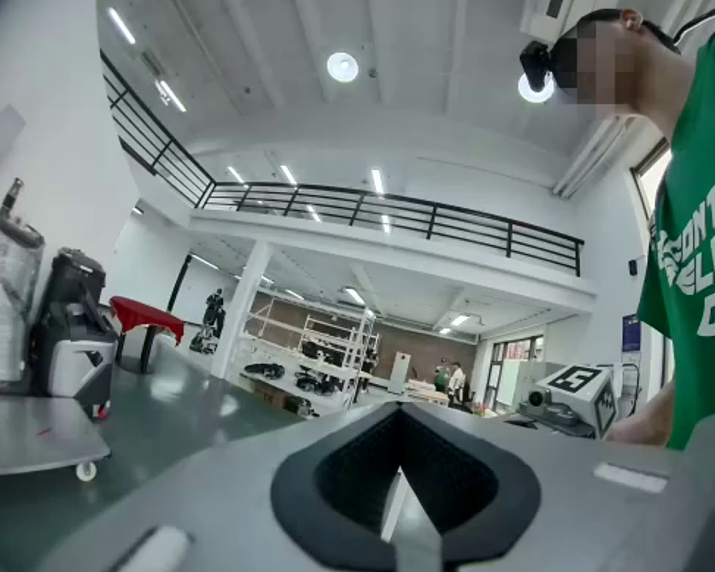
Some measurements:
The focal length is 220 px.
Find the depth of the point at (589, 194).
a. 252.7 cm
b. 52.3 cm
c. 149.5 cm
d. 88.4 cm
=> a. 252.7 cm
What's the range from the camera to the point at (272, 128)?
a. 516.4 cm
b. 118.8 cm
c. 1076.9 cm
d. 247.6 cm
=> a. 516.4 cm
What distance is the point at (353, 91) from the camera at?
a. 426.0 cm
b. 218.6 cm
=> a. 426.0 cm
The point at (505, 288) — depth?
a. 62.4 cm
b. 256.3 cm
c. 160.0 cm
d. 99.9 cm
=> b. 256.3 cm
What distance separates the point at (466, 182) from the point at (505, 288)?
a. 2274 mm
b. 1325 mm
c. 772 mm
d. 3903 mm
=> a. 2274 mm
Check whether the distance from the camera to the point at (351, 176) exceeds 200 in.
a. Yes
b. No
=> a. Yes
